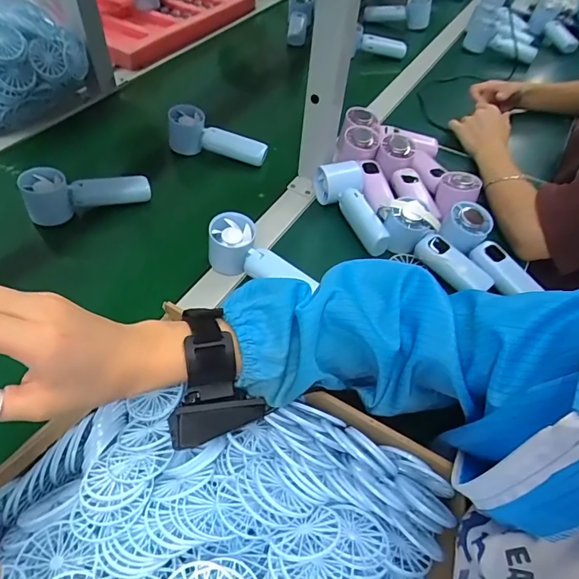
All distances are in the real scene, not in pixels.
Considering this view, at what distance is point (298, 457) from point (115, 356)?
161mm

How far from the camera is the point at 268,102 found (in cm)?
122.3

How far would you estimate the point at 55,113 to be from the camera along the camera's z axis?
711mm

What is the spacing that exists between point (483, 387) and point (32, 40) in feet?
2.393

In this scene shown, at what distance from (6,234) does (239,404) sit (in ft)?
2.268

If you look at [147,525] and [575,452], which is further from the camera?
[147,525]

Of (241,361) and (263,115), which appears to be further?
(263,115)

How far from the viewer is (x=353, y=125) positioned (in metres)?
0.678

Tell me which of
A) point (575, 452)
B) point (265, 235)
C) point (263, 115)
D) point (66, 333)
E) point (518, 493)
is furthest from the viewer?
point (263, 115)

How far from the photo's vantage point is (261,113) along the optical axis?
4.135 ft

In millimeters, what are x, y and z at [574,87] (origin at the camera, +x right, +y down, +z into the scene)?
(528, -374, 831)

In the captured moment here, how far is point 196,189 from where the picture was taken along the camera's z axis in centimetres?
72.6

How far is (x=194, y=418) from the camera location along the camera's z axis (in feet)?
1.020

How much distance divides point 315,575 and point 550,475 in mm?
171

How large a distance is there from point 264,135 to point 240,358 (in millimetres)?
1123

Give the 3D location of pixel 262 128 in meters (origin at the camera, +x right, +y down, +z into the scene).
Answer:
(-0.081, -0.474, 1.302)

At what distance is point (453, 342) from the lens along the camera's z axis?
31.9 centimetres

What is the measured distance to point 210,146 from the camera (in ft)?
2.265

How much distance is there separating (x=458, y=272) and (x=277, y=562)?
15.01 inches

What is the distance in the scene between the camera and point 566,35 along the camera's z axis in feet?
3.620

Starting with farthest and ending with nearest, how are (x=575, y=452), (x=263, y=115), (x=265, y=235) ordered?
(x=263, y=115)
(x=265, y=235)
(x=575, y=452)

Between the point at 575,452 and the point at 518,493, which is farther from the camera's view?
the point at 518,493

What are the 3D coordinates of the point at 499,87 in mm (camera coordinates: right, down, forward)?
(360, -347, 769)
